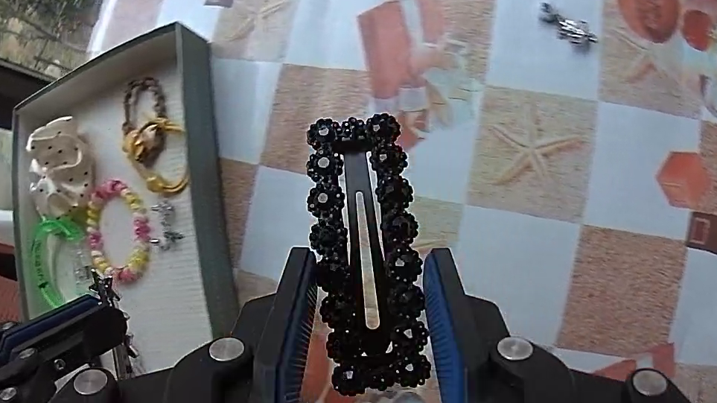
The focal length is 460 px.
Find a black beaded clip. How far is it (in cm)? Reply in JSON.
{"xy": [373, 357], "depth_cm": 11.3}
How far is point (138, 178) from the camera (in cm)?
30.1
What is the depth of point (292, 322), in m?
0.09
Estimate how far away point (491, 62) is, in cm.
24.7
